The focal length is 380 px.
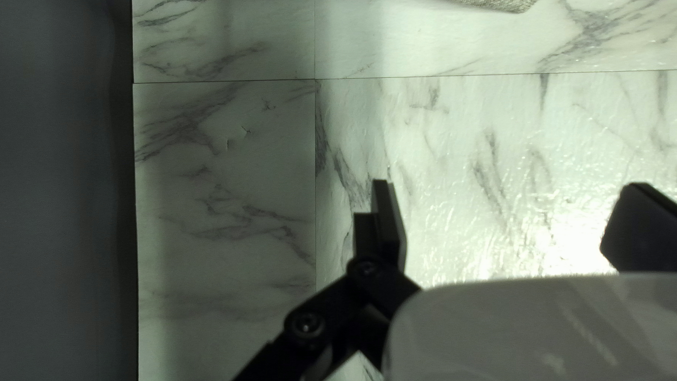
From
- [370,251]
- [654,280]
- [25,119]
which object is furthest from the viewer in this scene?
[25,119]

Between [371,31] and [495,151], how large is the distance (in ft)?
0.442

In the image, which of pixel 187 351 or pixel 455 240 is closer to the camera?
pixel 455 240

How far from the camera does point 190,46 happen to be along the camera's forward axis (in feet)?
1.039

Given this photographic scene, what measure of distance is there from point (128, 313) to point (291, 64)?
9.89 inches

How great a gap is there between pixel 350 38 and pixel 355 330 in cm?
26.0

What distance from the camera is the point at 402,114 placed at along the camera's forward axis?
303mm

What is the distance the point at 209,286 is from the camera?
0.321 meters

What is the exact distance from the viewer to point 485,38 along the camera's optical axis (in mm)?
296

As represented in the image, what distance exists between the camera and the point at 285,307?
316 mm

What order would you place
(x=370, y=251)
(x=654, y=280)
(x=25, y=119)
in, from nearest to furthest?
(x=654, y=280), (x=370, y=251), (x=25, y=119)

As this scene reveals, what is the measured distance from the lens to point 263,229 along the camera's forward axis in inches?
12.43

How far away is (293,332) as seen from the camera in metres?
0.095

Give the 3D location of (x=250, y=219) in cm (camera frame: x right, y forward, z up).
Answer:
(-7.3, 31.6, -1.6)

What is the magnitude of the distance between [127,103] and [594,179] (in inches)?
14.94

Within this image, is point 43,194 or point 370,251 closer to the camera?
point 370,251

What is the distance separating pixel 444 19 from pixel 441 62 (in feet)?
0.108

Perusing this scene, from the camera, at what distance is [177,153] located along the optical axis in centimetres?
32.0

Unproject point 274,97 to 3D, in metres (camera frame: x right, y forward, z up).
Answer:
(-0.053, 0.312, 0.083)

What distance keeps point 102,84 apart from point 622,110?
41.6 centimetres

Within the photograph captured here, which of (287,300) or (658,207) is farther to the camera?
(287,300)

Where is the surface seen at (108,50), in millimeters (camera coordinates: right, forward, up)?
(-195, 324, 126)

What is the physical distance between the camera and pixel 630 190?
0.138m
